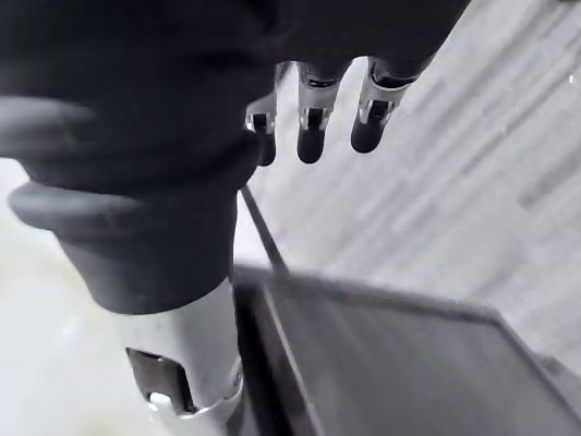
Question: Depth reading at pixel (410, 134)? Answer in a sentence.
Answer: From where the picture was taken, pixel (410, 134) is about 80.3 cm away.

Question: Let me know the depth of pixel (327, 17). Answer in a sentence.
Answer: The range from the camera to pixel (327, 17) is 7.2 cm.

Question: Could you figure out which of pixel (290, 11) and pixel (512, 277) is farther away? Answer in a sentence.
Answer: Seen from the camera, of pixel (290, 11) and pixel (512, 277) the further one is pixel (512, 277).

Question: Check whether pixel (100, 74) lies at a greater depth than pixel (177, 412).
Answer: No.

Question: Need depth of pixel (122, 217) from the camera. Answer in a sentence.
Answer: From where the picture was taken, pixel (122, 217) is about 5.7 cm away.

